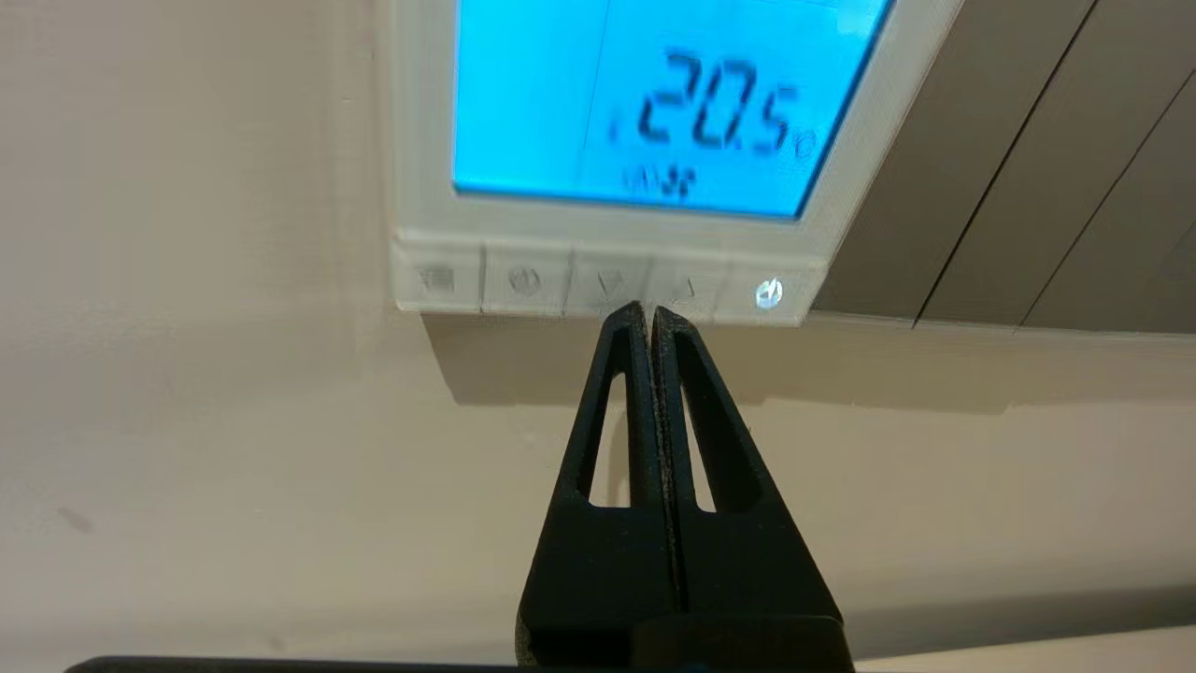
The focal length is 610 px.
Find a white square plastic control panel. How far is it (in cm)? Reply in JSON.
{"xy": [417, 140], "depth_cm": 9.9}
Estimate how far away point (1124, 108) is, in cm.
11.7
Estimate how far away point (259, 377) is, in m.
0.144
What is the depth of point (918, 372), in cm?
18.0
